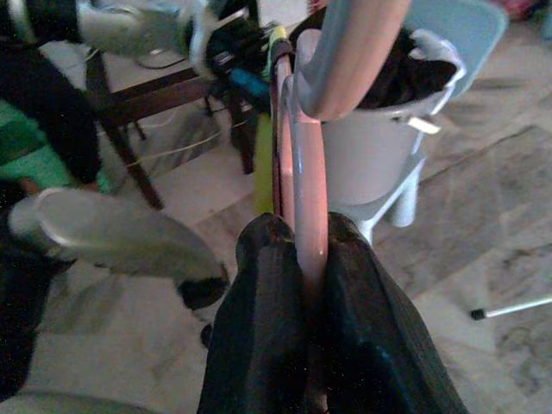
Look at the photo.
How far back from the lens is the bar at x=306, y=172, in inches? The camera is 3 in from the bar at x=306, y=172.
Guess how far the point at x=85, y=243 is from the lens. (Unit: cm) 40 cm, roughly.
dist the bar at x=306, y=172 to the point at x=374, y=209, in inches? Roughly 31 in in a straight line.
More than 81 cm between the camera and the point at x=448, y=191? Yes
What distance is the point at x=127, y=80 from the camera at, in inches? Somewhere near 38 in.
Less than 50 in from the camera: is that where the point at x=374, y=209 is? Yes
